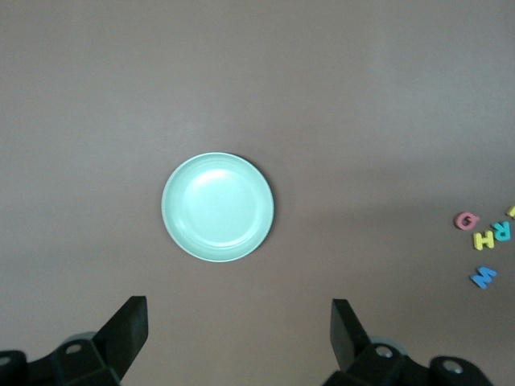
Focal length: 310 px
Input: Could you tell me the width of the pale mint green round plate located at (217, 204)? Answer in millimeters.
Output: Approximately 200 millimeters.
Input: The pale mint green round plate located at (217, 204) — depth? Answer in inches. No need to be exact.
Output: Maybe 23 inches.
